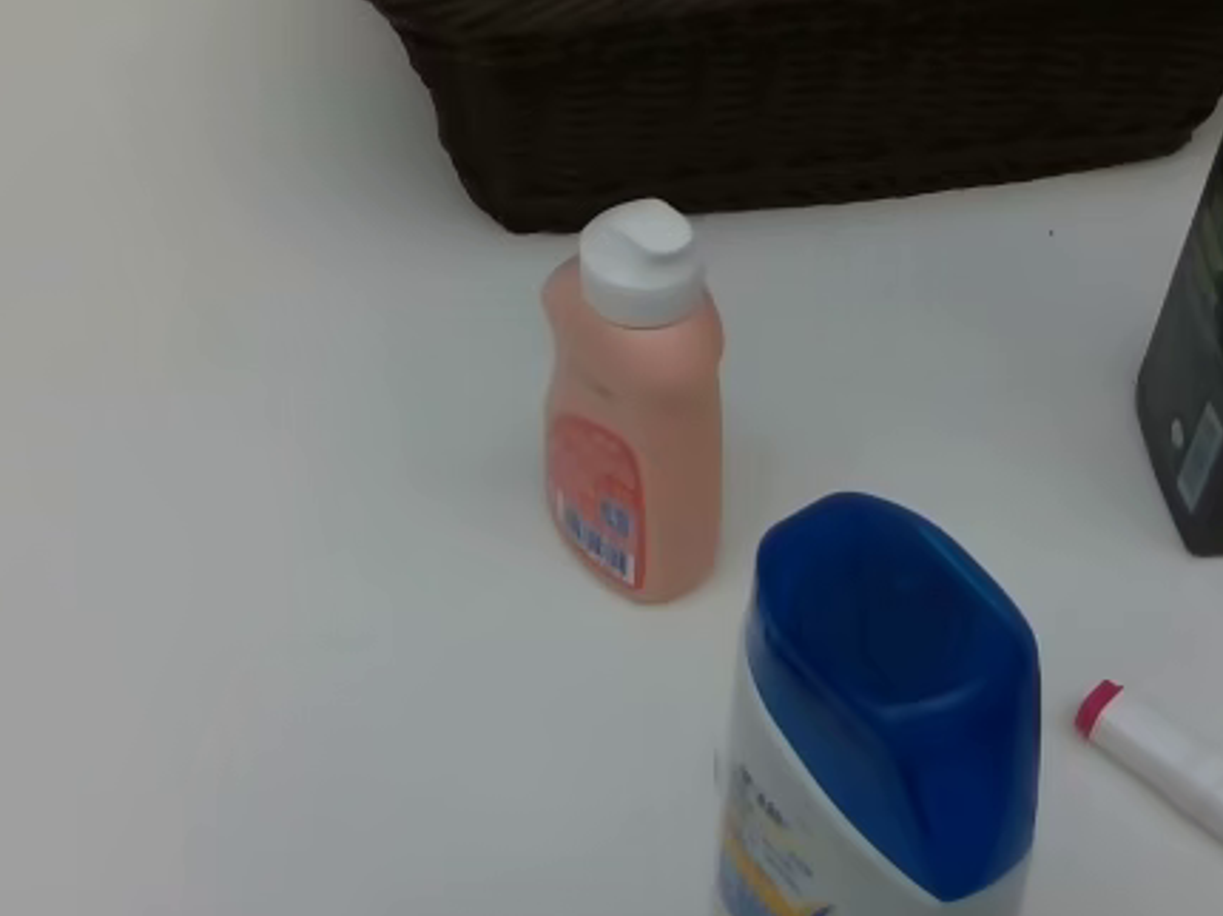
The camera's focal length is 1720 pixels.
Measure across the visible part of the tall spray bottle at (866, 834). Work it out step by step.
Physical size ~ 5.4 cm
Edges: (722, 824), (1031, 846)
Apparent size = sqrt((1031 - 722)**2 + (846 - 824)**2) = 310 px
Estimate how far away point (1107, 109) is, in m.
0.531
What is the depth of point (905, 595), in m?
0.255
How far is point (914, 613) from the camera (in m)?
0.254
